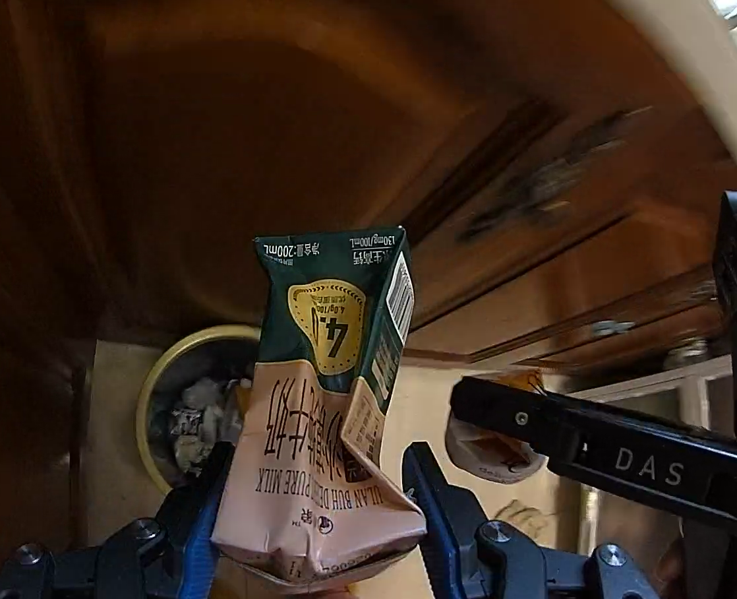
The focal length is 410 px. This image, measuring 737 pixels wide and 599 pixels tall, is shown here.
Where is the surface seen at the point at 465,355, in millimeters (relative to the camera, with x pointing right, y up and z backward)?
(184, -101, -750)

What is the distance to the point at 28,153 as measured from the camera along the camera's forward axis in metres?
0.17

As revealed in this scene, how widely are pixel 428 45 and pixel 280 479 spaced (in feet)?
0.54

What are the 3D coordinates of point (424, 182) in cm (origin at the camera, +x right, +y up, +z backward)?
(3.5, 7.0, -23.8)

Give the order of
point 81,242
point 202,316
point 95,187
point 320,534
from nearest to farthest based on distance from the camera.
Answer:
point 320,534
point 95,187
point 81,242
point 202,316

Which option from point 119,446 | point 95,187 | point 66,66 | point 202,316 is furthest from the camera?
point 119,446

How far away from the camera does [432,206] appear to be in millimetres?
263

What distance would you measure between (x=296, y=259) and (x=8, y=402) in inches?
12.29

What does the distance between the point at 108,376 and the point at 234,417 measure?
8.92 inches

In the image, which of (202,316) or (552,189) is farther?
(202,316)

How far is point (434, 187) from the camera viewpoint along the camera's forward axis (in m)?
0.24

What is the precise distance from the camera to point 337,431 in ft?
0.32

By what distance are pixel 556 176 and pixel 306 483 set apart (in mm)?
212

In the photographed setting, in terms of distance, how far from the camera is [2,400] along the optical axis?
0.22m

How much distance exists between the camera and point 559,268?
1.266 ft

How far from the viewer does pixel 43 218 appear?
0.781 ft

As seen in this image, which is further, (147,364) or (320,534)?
(147,364)

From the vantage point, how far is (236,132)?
0.635 feet

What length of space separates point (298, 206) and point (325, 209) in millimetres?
18

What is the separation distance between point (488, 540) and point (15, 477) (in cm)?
38.6

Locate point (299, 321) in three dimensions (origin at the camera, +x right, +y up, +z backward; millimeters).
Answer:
(-19, -6, -111)

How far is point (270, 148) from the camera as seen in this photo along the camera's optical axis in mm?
208

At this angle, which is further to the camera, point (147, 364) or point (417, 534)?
point (147, 364)
